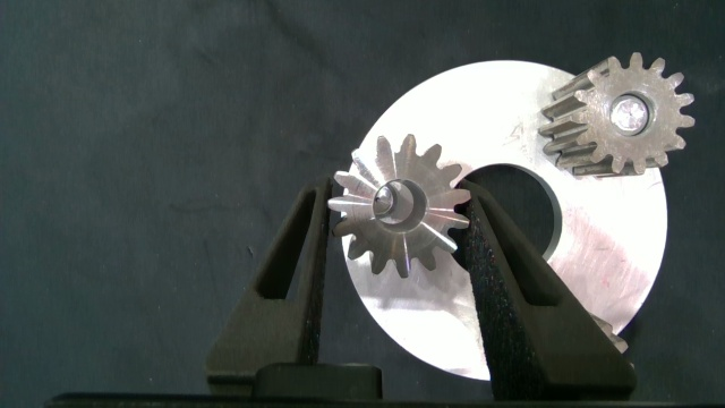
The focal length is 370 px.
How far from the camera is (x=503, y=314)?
84mm

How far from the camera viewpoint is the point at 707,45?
0.520 feet

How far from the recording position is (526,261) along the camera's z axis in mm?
90

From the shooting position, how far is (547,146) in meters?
0.153

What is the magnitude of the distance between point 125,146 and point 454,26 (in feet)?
0.525

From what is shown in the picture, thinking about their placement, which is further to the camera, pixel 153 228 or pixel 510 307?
pixel 153 228

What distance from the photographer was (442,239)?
0.109 meters

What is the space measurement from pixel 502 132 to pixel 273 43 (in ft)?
0.356

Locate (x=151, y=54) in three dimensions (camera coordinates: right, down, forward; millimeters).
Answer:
(-97, -68, 167)

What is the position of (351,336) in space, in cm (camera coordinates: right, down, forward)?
(-0.5, 6.1, 16.9)

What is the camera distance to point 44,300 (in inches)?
6.87

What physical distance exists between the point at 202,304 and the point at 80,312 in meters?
0.060

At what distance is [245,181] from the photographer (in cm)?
16.8

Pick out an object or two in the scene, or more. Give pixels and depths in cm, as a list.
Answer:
- carrier pin [391, 201]: 11.6 cm
- silver planetary gear [399, 232]: 10.9 cm
- white carrier disc [432, 329]: 16.1 cm

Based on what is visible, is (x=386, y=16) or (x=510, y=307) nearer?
(x=510, y=307)

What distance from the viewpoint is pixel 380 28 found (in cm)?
16.3

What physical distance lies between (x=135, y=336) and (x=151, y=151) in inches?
3.46
